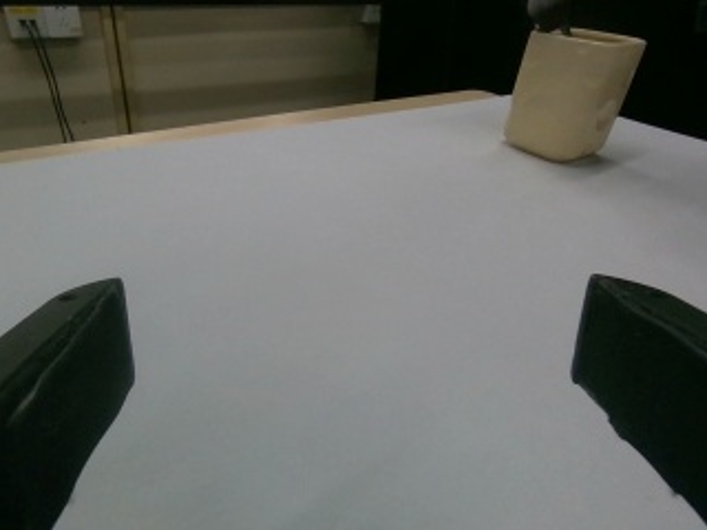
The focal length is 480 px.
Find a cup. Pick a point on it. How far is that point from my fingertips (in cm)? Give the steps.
Where the fingertips would meet: at (346, 297), depth ≈ 11.4 cm
Cup: at (573, 93), depth ≈ 42.8 cm
Forward = object depth − fingertip depth = 42.8 − 11.4 = 31.4 cm
Right of the fingertips ≈ 23.1 cm
Down from the fingertips ≈ -16.2 cm
Total distance = √(forward² + right² + down²) = √(31.4² + 23.1² + (-16.2)²) = 42.2 cm
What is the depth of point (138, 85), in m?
1.460
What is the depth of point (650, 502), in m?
0.178
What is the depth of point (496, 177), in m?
0.427
